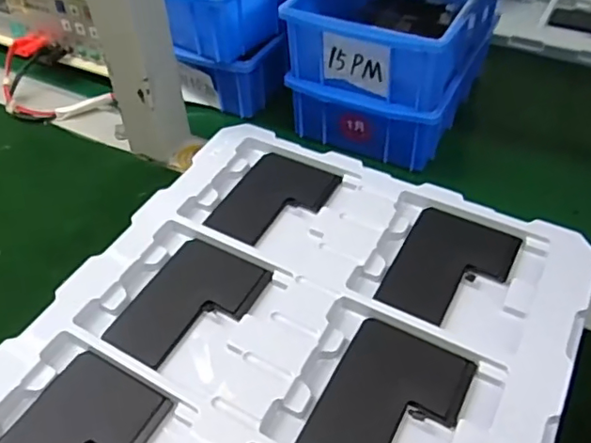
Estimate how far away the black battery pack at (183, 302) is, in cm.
34.8
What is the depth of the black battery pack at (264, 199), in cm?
41.2
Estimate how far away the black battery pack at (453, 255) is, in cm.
35.5
